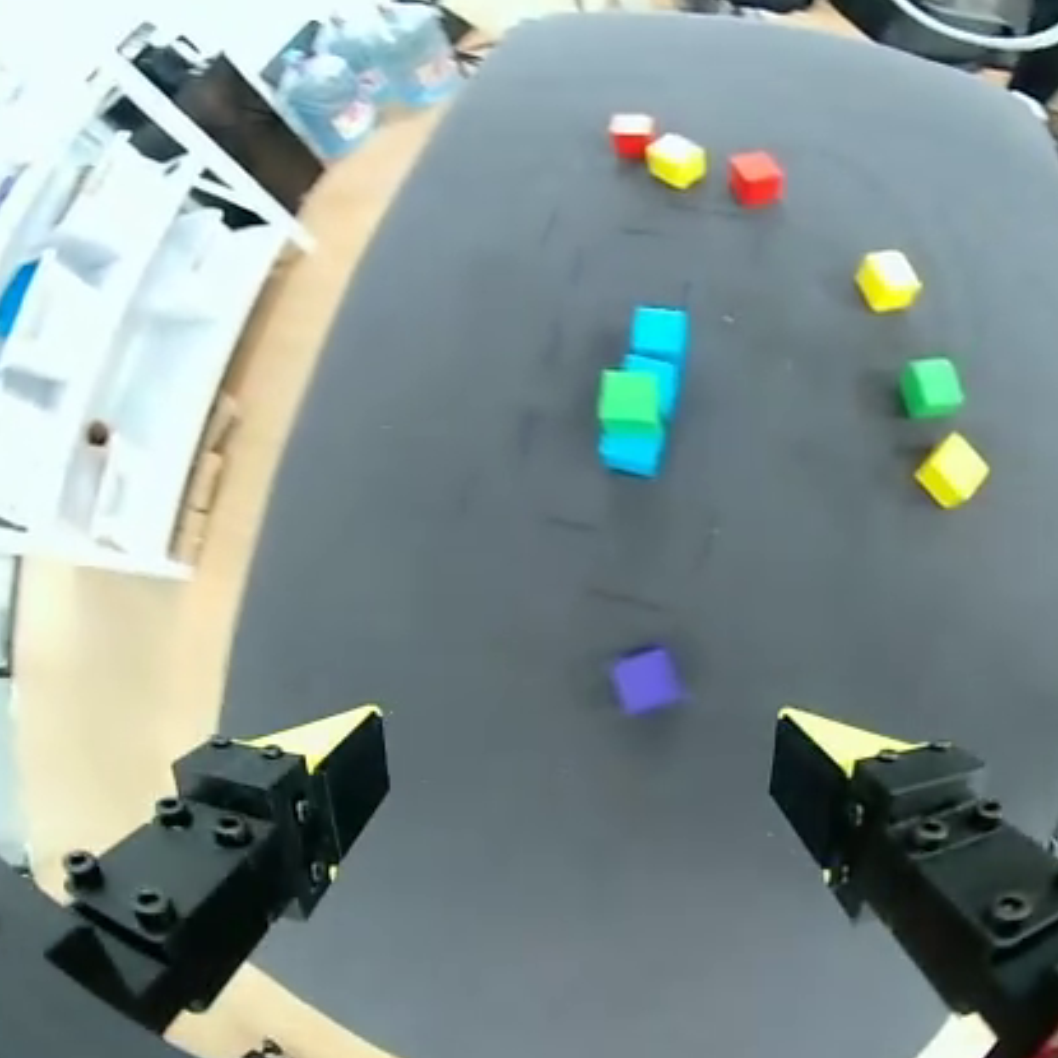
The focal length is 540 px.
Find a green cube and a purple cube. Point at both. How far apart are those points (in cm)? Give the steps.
Green cube: pixel (929, 383), depth: about 28.0 cm
Purple cube: pixel (646, 676), depth: about 28.9 cm
Gap across the image: about 25.4 cm
Depth gap = 28.9 - 28.0 = 0.9 cm
Distance = sqrt(gap across the image^2 + depth gap^2) = sqrt(25.4^2 + 0.9^2) = 25.4 cm
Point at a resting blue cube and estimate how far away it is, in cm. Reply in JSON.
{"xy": [651, 363], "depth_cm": 32.0}
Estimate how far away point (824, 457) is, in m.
0.316
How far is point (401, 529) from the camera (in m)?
0.367
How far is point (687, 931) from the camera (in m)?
0.275
